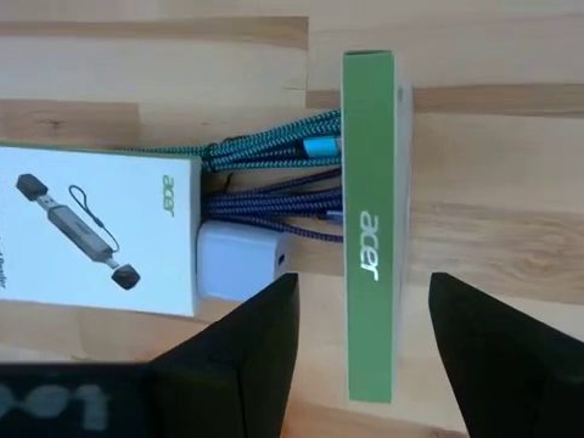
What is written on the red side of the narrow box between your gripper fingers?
That side of the box is green, not red, and it says "acer".
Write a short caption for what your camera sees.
Two Acer boxes, braided cables and a white charger lie on a wooden surface below the gripper's black fingers.
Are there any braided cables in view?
Yes, there are.
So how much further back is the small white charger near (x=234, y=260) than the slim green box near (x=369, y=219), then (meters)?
around 0.091 meters
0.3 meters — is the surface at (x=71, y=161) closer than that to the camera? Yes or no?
yes
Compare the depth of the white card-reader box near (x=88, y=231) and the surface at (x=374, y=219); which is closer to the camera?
the surface at (x=374, y=219)
